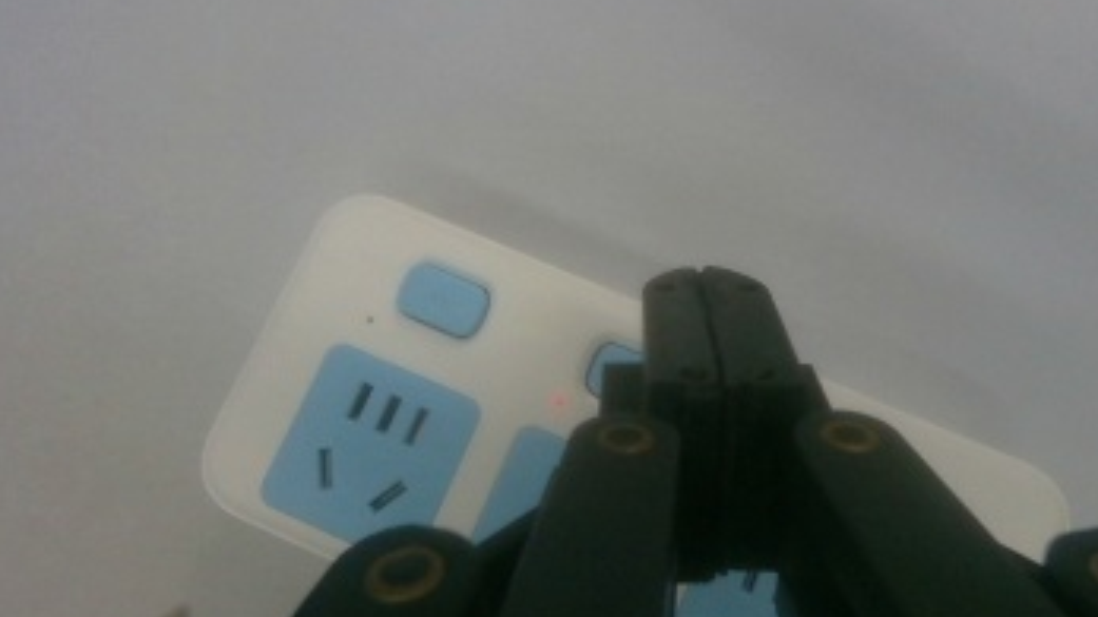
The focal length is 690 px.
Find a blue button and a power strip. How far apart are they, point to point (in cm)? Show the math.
Blue button: at (441, 299), depth ≈ 14.1 cm
Power strip: at (412, 393), depth ≈ 13.8 cm
Gap across the image ≈ 2.0 cm
Depth gap = 14.1 − 13.8 = 0.3 cm
Distance = √(gap across the image² + depth gap²) = √(2.0² + 0.3²) = 2.0 cm
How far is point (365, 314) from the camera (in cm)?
14.1
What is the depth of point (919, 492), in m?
0.063
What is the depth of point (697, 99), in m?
0.181
